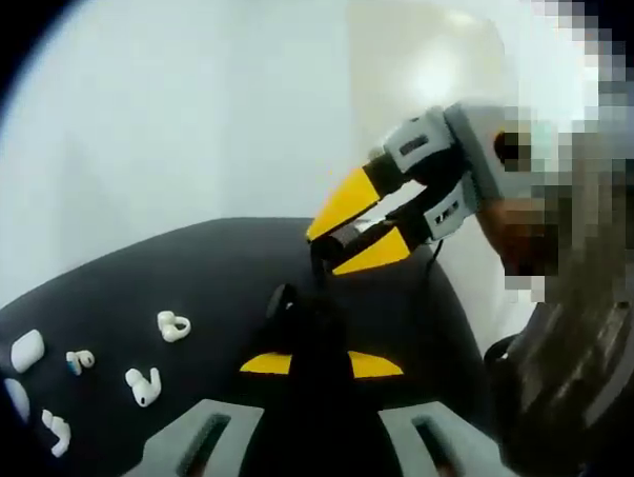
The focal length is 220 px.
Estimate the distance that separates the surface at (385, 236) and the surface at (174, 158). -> 71.2cm.
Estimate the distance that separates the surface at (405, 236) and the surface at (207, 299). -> 18.9cm.
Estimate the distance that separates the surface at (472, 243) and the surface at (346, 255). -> 65.5cm.
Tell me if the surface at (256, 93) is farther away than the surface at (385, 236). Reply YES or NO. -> YES.
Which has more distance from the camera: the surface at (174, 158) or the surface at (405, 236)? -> The surface at (174, 158).
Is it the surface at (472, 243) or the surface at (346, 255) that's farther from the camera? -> The surface at (472, 243).
